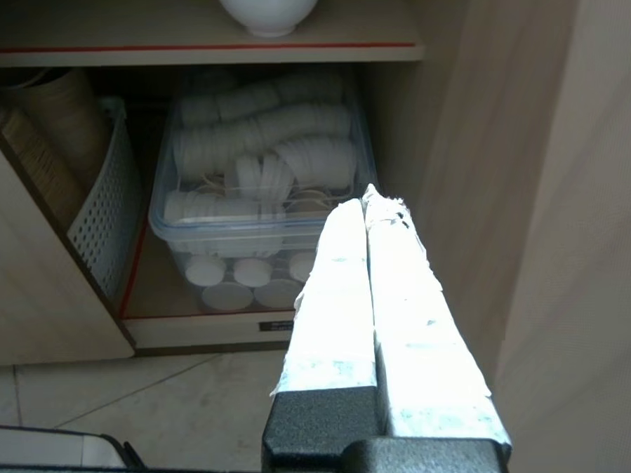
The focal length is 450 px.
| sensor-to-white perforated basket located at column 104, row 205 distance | 69.1 centimeters |
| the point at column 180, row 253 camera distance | 64.1 centimeters |
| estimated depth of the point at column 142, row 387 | 75.8 centimeters |
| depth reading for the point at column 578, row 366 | 27.2 centimeters |
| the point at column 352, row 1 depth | 54.5 centimeters |
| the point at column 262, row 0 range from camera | 43.8 centimeters |
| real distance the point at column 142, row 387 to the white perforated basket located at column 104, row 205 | 30.8 centimeters |
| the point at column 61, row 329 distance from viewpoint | 65.1 centimeters |
